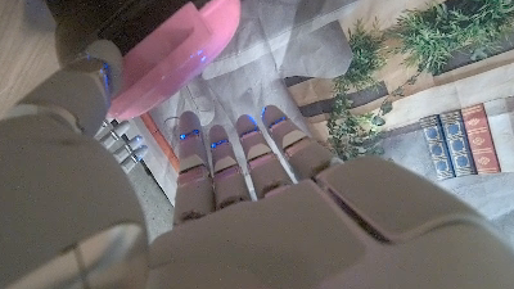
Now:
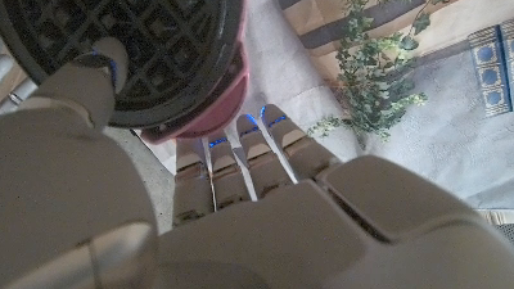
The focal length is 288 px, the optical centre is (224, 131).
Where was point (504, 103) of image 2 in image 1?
[449, 170]
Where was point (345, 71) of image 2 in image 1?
[332, 136]
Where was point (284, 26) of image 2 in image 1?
[288, 98]
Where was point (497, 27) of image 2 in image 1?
[438, 116]
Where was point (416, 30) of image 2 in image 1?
[383, 112]
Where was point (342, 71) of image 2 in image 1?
[330, 136]
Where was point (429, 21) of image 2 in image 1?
[392, 107]
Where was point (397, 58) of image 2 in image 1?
[371, 130]
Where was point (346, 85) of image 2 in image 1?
[333, 147]
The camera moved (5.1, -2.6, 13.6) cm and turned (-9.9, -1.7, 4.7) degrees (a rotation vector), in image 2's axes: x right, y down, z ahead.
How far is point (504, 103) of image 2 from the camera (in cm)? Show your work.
Same point in image 1: (449, 170)
Lens distortion: small
Corrected for the turn = (449, 170) rotated by (9.9, 1.7, -4.7) degrees = (463, 101)
Shift in x = 463 − 504 = -41 px
Pixels from centre = 463 − 224 = 239 px
Depth = (focal length × move right − pixels from centre × move ahead) ÷ shift = (288 × 5.1 − 239 × 13.6) ÷ (-41) = (1468.8 − 3250.4) ÷ (-41) = -1781.6 ÷ (-41) = 43.5 cm
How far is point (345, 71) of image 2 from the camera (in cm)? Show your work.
Same point in image 1: (332, 136)
Lens distortion: small
Corrected for the turn = (332, 136) rotated by (9.9, 1.7, -4.7) degrees = (342, 76)
Shift in y = 76 − 71 = 5 px, too small to triangulate
Depth ≈ 49.8 cm
